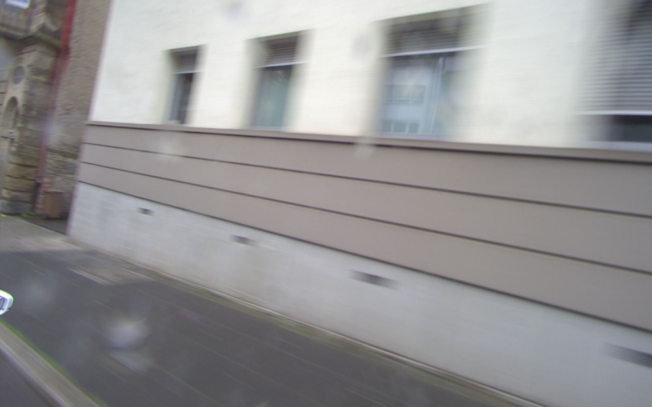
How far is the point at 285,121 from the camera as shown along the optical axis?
17.1ft

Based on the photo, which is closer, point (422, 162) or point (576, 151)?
point (576, 151)

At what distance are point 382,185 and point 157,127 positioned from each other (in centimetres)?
454

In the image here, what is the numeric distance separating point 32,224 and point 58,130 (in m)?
3.37

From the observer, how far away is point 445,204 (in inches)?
135

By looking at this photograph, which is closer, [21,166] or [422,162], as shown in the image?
[422,162]

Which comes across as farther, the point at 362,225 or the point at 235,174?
the point at 235,174

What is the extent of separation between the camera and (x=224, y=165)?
514 cm

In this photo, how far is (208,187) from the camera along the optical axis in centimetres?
528

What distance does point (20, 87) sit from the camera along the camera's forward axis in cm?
1047

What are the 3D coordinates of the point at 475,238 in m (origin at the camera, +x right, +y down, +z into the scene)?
(1.43, 0.24, 3.25)

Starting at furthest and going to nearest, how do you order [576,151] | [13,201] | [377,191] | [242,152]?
[13,201]
[242,152]
[377,191]
[576,151]

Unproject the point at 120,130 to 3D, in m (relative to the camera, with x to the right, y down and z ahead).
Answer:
(-4.20, -1.62, 6.80)

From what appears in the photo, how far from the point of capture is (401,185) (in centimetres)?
371

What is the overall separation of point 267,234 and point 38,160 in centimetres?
953

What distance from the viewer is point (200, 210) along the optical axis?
5.32 meters

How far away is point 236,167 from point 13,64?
460 inches

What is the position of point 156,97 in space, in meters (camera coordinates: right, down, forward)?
(-3.24, -2.10, 6.34)

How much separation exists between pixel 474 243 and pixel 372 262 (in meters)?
1.10

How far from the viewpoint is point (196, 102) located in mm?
5713

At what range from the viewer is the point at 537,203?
3053 millimetres

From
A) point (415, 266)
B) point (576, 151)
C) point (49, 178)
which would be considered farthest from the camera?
point (49, 178)

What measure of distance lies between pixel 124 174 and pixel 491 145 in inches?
255
